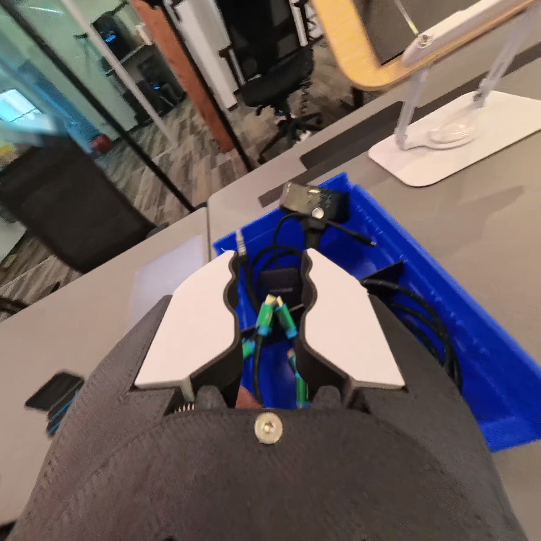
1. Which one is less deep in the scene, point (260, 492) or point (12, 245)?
Point (260, 492) is closer to the camera.
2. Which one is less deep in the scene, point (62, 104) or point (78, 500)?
Point (78, 500) is closer to the camera.
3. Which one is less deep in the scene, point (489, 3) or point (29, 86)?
Point (489, 3) is closer to the camera.
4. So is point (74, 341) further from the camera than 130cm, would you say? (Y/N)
N.
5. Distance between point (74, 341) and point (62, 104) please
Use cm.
Estimated: 642.7cm.
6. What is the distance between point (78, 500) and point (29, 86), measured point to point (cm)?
Around 688.0cm.
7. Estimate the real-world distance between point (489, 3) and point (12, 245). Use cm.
About 618.9cm.
